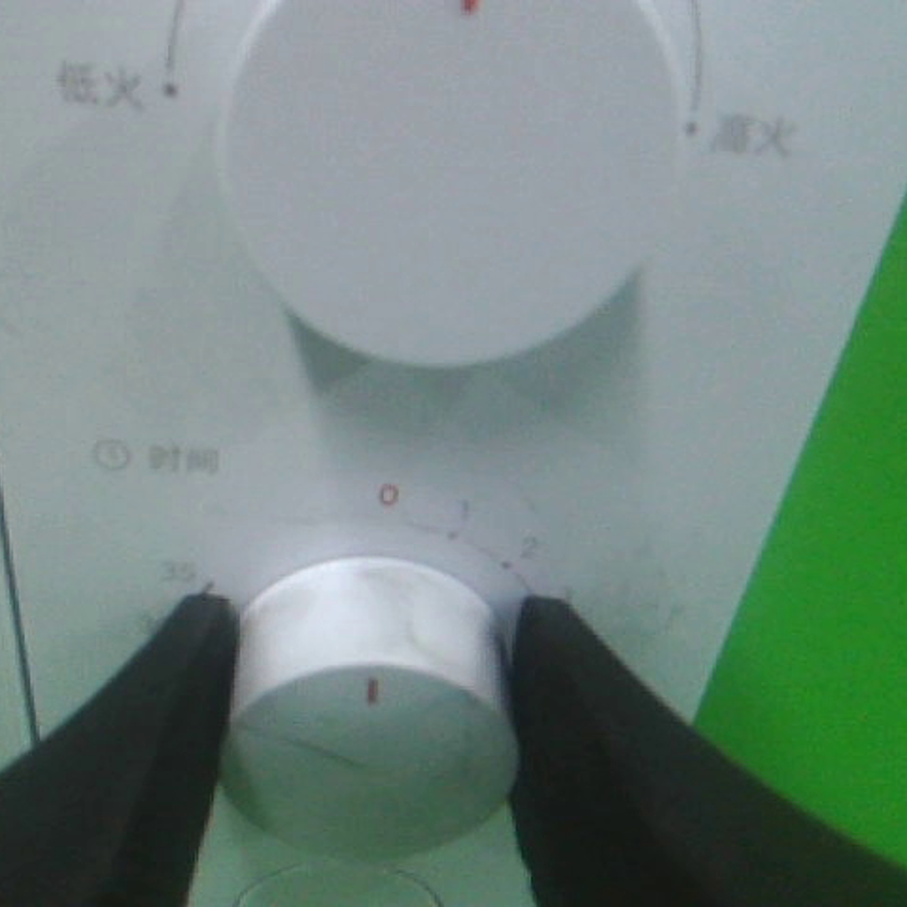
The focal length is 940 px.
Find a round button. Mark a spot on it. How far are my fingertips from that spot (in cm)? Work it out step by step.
Where the fingertips would meet: pixel (370, 664), depth ≈ 12.0 cm
Round button: pixel (450, 171), depth ≈ 7.7 cm
Forward = object depth − fingertip depth = 7.7 − 12.0 = -4.3 cm
Right of the fingertips ≈ 0.6 cm
Down from the fingertips ≈ -5.1 cm
Distance = √(forward² + right² + down²) = √((-4.3)² + 0.6² + (-5.1)²) = 6.7 cm
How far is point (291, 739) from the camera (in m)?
0.111
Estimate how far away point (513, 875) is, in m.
0.155
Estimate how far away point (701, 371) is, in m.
0.105
